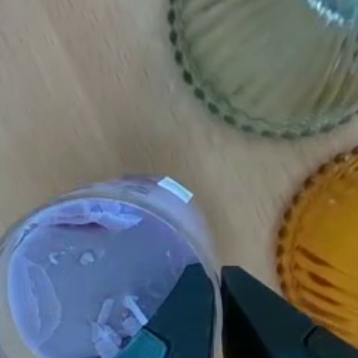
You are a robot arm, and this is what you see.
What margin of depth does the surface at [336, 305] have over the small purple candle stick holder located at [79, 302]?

~29 mm

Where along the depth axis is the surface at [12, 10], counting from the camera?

~154 mm

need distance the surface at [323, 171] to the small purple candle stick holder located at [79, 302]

~95 mm

